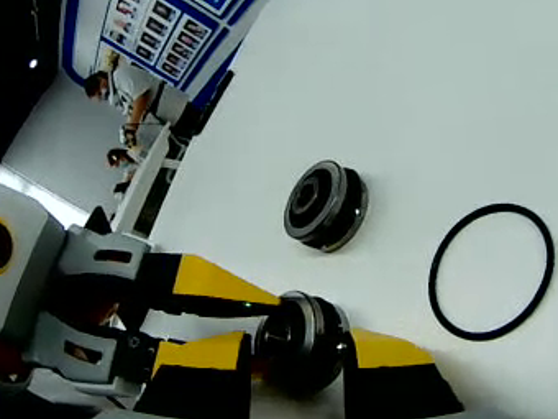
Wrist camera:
Tell me the distance from the viewpoint to pixel (x=64, y=184). Measure in cm.
=> 400.0 cm
Seen from the camera, which is farther off, pixel (x=394, y=339) or pixel (x=56, y=155)?
=> pixel (x=56, y=155)
Along the viewing direction, how far away is pixel (x=489, y=352)? Measure in cm.
=> 8.1 cm
Which one is less deep in the scene, pixel (x=97, y=155) or pixel (x=475, y=303)?
=> pixel (x=475, y=303)
Along the viewing direction, how far away is pixel (x=466, y=158)? Measure in cm.
=> 11.9 cm
